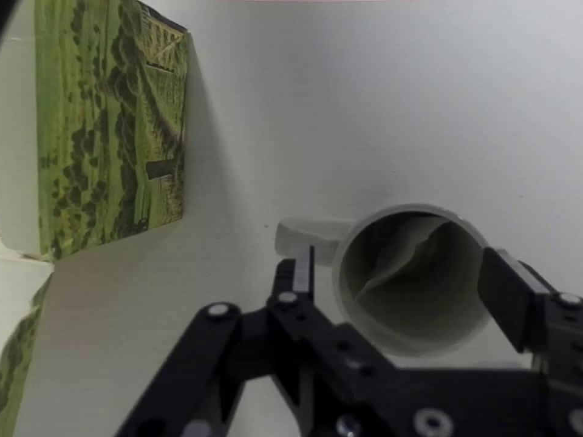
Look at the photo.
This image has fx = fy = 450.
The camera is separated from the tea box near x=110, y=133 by 23.9 centimeters.
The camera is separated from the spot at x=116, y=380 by 37.8 centimeters.
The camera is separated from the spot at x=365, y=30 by 27.8 centimeters.
